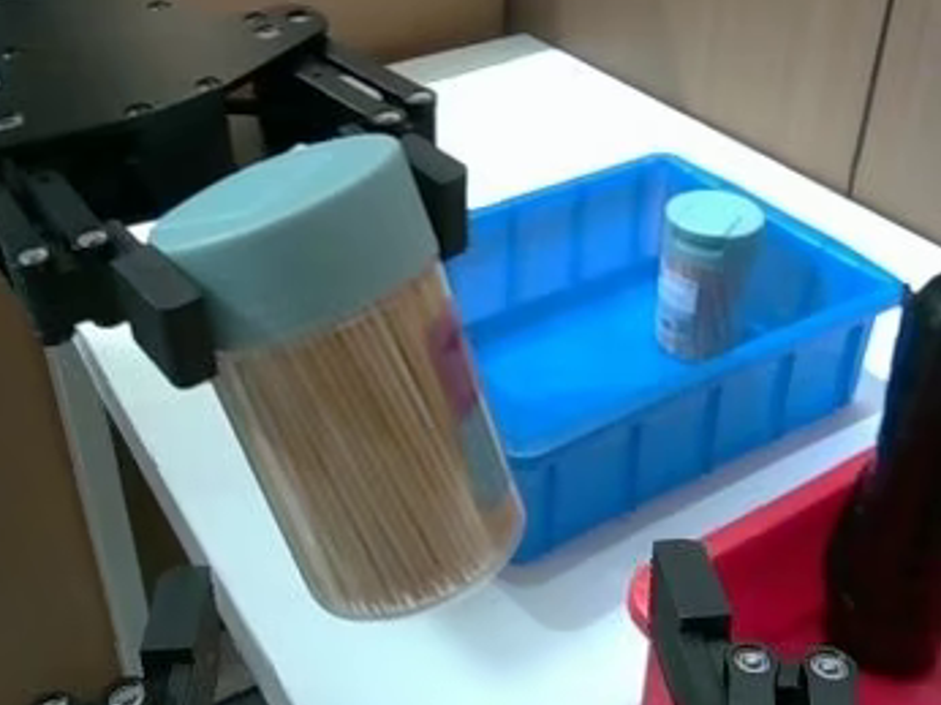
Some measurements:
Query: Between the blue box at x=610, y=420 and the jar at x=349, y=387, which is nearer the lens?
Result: jar
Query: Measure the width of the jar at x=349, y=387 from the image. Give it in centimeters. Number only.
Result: 4.3
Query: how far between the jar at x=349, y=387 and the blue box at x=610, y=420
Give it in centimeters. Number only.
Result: 27.1
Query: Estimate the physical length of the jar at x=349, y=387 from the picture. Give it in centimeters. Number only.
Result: 8.7
